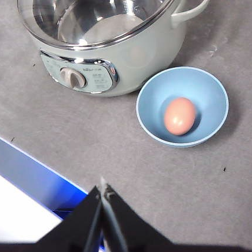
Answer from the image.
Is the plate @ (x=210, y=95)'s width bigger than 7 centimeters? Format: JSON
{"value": true}
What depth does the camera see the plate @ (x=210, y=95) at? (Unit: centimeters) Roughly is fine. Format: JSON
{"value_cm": 38}
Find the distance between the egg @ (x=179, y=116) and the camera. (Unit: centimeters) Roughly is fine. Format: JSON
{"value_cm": 37}
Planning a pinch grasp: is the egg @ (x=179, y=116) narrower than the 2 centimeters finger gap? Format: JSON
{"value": false}
